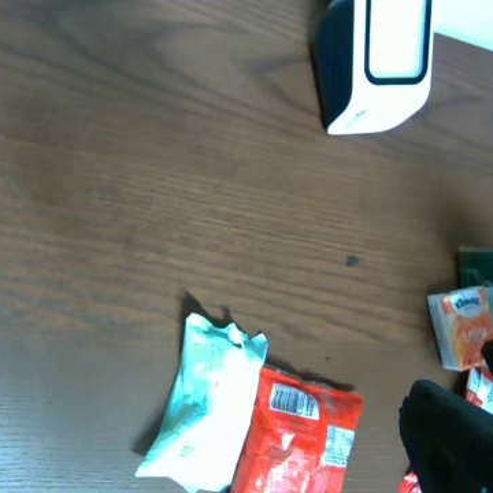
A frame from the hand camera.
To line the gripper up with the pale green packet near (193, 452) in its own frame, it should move 6 mm right and 216 mm down.
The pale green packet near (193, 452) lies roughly 270 mm from the fingertips.
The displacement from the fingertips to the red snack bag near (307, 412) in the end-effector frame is 99 mm right, 211 mm down and 197 mm forward.
